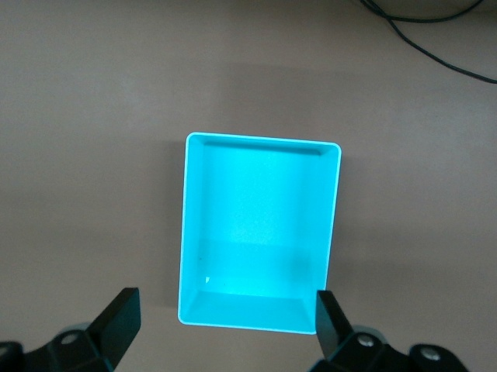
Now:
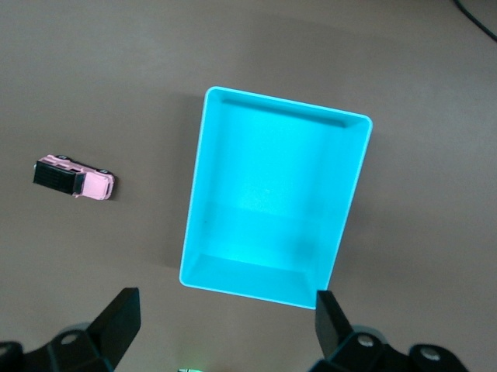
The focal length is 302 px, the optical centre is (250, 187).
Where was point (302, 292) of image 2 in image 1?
[301, 319]
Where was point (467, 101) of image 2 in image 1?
[429, 118]
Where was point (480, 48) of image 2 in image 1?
[430, 72]
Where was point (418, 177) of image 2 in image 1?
[397, 193]
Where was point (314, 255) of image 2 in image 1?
[309, 279]
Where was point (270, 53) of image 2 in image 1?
[243, 97]
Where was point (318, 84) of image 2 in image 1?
[290, 118]
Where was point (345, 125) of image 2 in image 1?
[320, 153]
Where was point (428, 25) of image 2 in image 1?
[381, 58]
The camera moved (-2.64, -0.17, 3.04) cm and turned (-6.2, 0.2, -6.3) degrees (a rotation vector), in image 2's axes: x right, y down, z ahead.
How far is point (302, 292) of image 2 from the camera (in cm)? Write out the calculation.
In image 1: (301, 319)
Lens distortion: small
Corrected for the turn = (301, 319) rotated by (6.2, -0.2, 6.3) degrees = (285, 286)
Shift in x = 285 - 302 = -17 px
Pixels from centre = 285 - 250 = 35 px
Depth = (focal length × move right - pixels from centre × move ahead) / shift = (302 × (-2.64) - 35 × 3.04) / (-17) = (-797.28 - 106.4) / (-17) = -903.68 / (-17) = 53.2 cm
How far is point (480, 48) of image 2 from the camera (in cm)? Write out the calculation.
In image 1: (430, 72)
Lens distortion: small
Corrected for the turn = (430, 72) rotated by (6.2, -0.2, 6.3) degrees = (451, 55)
Shift in x = 451 - 480 = -29 px
Pixels from centre = 451 - 250 = 201 px
Depth = (focal length × move right - pixels from centre × move ahead) / shift = (302 × (-2.64) - 201 × 3.04) / (-29) = (-797.28 - 611.04) / (-29) = -1408.32 / (-29) = 48.6 cm
